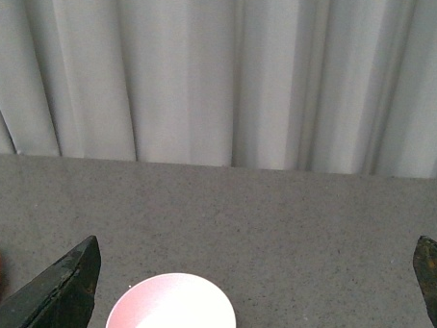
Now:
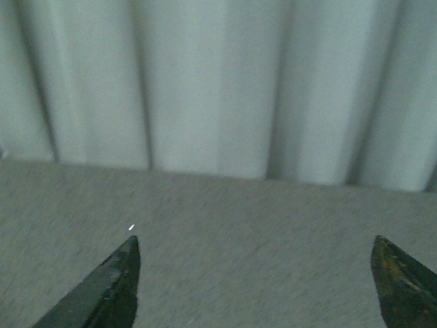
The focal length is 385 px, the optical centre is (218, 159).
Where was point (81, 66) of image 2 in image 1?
[81, 77]
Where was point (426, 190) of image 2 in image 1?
[362, 174]
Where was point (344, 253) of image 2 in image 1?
[284, 215]
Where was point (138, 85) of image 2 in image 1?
[124, 90]
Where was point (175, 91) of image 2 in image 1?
[154, 95]
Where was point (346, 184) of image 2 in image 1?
[296, 169]
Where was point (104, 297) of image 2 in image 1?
on the gripper
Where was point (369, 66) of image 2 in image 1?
[301, 72]
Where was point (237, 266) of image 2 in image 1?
[199, 224]
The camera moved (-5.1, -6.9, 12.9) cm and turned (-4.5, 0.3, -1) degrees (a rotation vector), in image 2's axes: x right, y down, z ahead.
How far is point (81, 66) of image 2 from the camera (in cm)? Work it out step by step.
Same point in image 1: (81, 77)
Lens distortion: small
Without the rotation = (81, 77) rotated by (4.5, -0.3, 1) degrees = (78, 42)
Shift in y = 42 − 66 = -24 px
Pixels from centre = 42 − 159 = -117 px
Depth = (focal length × move down − pixels from centre × move ahead) ÷ shift = (385 × (-6.9) − (-117) × 12.9) ÷ (-24) = (-2656.5 − (-1509.3)) ÷ (-24) = -1147.2 ÷ (-24) = 47.8 cm
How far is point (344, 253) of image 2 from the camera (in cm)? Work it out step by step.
Same point in image 1: (284, 215)
Lens distortion: small
Without the rotation = (284, 215) rotated by (4.5, -0.3, 1) degrees = (281, 185)
Shift in y = 185 − 253 = -68 px
Pixels from centre = 185 − 159 = 26 px
Depth = (focal length × move down − pixels from centre × move ahead) ÷ shift = (385 × (-6.9) − 26 × 12.9) ÷ (-68) = (-2656.5 − 335.4) ÷ (-68) = -2991.9 ÷ (-68) = 44.0 cm
